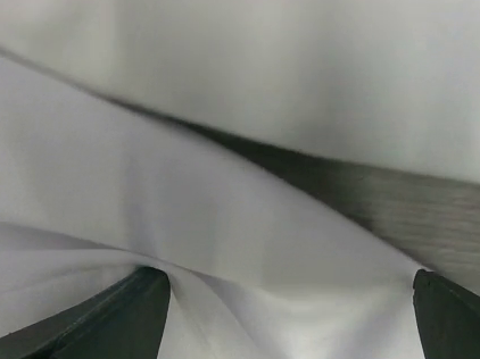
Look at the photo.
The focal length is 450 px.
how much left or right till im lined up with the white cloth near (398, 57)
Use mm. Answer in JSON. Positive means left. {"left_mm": -31}
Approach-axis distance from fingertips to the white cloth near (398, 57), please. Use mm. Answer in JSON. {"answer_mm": 34}
